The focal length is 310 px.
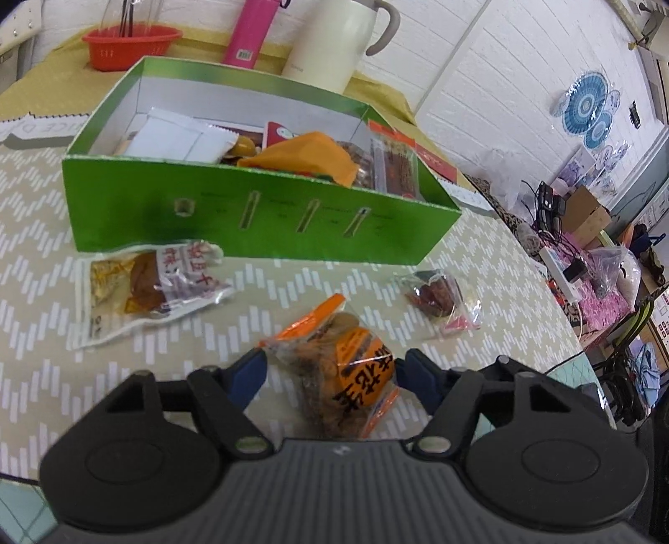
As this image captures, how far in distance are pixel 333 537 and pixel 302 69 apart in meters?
0.612

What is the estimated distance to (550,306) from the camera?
38.7cm

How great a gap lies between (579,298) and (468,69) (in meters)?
0.706

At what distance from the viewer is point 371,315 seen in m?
0.221

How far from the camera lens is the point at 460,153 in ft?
2.932

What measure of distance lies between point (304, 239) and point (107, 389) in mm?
151

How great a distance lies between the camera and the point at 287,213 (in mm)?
181

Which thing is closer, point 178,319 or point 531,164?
point 178,319

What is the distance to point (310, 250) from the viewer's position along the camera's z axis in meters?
0.218

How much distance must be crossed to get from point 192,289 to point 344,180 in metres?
0.104

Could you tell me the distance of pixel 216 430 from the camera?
0.206 ft

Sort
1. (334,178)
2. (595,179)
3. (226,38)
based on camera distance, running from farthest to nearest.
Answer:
(595,179), (226,38), (334,178)

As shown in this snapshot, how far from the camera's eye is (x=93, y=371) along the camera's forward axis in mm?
111

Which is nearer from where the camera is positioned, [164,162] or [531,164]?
[164,162]

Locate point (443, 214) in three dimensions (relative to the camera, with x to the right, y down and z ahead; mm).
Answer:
(77, -50, 230)

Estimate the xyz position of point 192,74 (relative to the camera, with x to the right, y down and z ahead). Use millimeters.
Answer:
(-157, -209, 241)

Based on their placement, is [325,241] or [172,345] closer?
[172,345]

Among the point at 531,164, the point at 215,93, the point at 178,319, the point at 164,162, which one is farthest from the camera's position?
the point at 531,164

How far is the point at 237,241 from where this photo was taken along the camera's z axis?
18.6cm

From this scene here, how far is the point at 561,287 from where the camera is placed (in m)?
0.692

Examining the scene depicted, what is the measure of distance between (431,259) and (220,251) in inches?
8.09

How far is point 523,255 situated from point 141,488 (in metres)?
0.533

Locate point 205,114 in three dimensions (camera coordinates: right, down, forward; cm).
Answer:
(-15.3, -18.0, 28.3)
